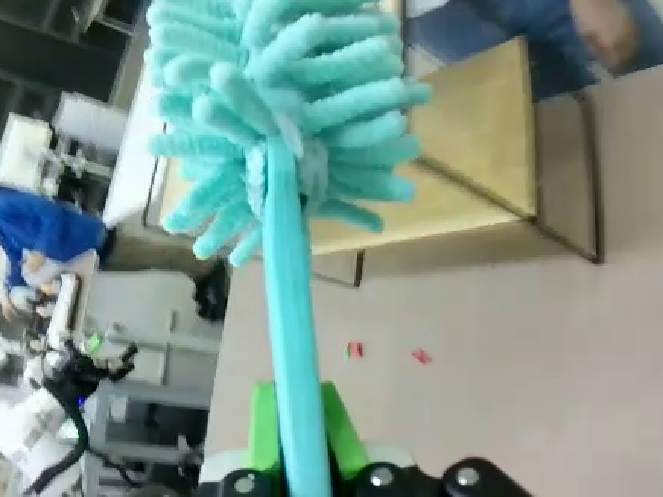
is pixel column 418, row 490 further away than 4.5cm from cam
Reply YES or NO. YES
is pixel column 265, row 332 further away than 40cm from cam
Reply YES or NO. YES
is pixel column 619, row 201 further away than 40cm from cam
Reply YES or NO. YES
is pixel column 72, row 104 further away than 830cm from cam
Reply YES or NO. NO
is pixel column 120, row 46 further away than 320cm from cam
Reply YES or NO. YES
